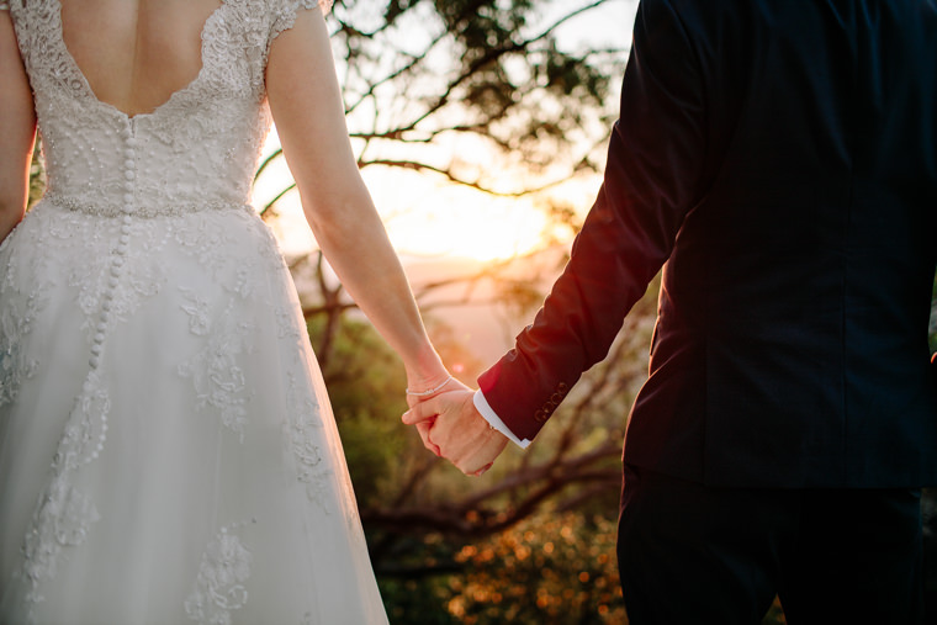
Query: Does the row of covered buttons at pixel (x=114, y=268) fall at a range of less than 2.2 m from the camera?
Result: Yes.
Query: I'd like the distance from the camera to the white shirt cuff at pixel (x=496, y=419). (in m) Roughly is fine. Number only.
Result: 1.4
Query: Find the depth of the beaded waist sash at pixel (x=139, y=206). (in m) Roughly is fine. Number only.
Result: 1.3
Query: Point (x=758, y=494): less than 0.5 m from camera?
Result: No.
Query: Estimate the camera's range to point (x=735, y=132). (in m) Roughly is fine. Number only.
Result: 1.2
